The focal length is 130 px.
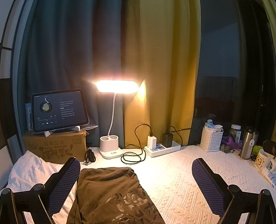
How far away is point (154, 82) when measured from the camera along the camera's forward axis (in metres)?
0.578

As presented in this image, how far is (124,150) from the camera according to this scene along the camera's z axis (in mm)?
647

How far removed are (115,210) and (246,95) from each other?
1.251m

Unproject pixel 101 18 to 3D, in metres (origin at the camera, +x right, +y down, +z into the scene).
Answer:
(-0.147, -0.399, 0.449)

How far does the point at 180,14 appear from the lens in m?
0.498

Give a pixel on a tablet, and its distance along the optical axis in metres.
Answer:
(58, 114), 0.482 metres

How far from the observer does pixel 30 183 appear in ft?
0.835

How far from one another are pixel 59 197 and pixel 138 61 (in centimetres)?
53.6

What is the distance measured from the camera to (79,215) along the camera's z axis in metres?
0.229

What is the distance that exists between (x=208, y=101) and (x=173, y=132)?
0.317m

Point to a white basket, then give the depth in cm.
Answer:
[211,140], 62.1 cm

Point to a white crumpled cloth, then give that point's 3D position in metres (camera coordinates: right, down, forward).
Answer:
(28, 173), at (-0.342, 0.184, 0.277)

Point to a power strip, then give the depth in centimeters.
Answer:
(162, 147), 65.5 centimeters

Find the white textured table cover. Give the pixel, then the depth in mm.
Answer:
(181, 186), 401 mm

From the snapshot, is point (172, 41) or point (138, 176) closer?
point (138, 176)

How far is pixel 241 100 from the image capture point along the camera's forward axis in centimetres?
87.0

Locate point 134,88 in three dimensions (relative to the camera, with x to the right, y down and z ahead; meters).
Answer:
(-0.012, -0.099, 0.559)

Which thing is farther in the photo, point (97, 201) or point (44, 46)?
point (44, 46)

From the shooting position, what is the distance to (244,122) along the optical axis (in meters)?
0.808

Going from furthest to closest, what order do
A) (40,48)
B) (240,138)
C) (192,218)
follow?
1. (240,138)
2. (40,48)
3. (192,218)

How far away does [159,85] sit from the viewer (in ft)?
1.965

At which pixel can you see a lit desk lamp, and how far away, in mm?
(113, 149), 619 mm

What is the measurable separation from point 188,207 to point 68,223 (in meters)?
0.334
